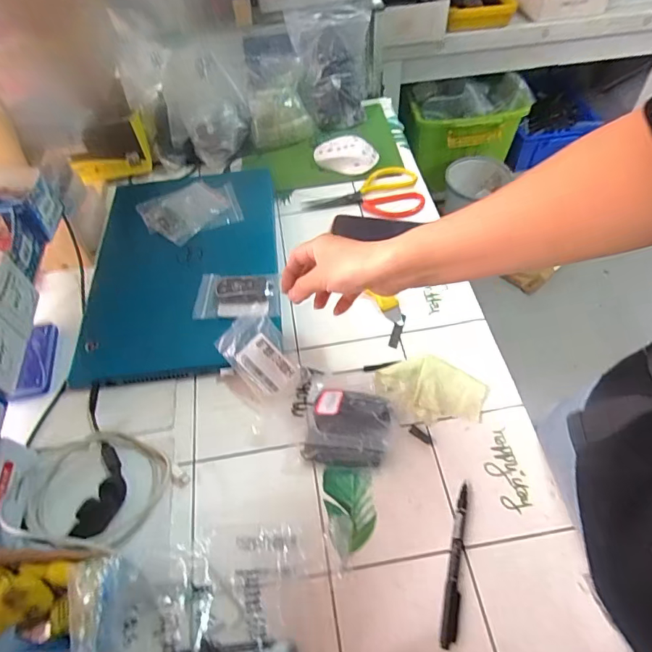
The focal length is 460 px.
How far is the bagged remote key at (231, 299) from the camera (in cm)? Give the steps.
Edge pixels: (196, 296), (279, 296)
Physical size across the line of sight ≈ 9.9 cm
Size in the image = 279 - 196 = 83 px
Distance = focal length * physical size / size in the image = 460 * 9.9 / 83 = 54.9 cm
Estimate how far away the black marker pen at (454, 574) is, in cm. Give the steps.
Edge pixels: (462, 485), (447, 650)
Physical size across the line of sight ≈ 14.2 cm
Size in the image = sqrt((462 - 447)^2 + (650 - 485)^2) = 166 px
Distance = focal length * physical size / size in the image = 460 * 14.2 / 166 = 39.3 cm
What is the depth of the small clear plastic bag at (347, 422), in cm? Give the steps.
Edge pixels: (305, 419), (393, 419)
Physical size across the line of sight ≈ 8.9 cm
Size in the image = 393 - 305 = 88 px
Distance = focal length * physical size / size in the image = 460 * 8.9 / 88 = 46.5 cm
